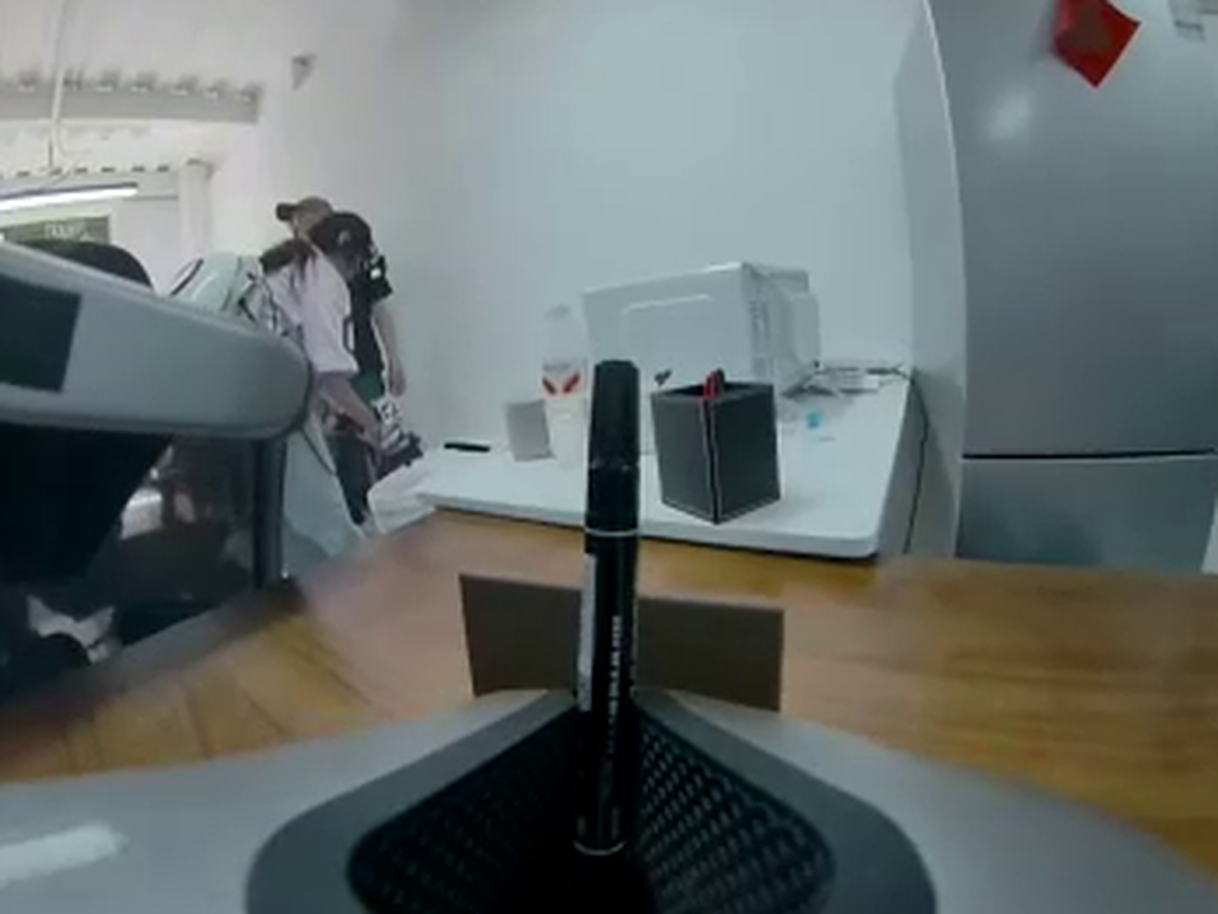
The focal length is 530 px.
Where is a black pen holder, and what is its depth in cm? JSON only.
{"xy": [712, 442], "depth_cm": 46.0}
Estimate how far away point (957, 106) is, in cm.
64.8
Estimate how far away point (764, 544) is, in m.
0.45
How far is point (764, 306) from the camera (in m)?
0.80
